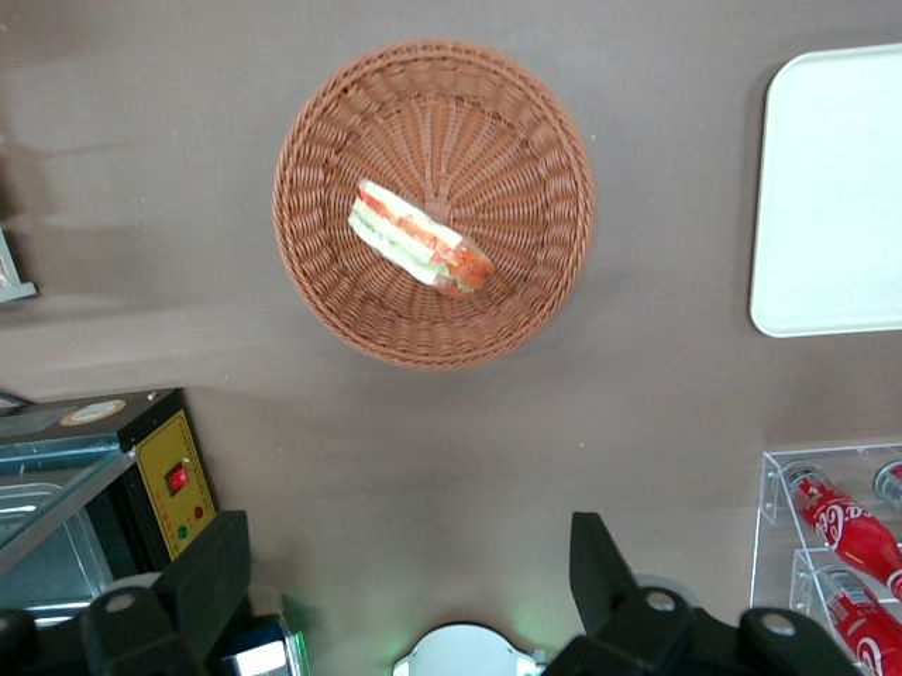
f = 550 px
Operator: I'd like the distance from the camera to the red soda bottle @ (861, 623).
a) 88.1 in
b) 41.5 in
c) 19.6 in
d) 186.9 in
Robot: c
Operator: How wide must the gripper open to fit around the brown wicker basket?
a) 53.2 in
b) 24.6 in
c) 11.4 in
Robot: c
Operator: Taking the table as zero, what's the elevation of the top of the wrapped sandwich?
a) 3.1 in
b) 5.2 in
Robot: b
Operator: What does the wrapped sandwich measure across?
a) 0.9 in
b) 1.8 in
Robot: b
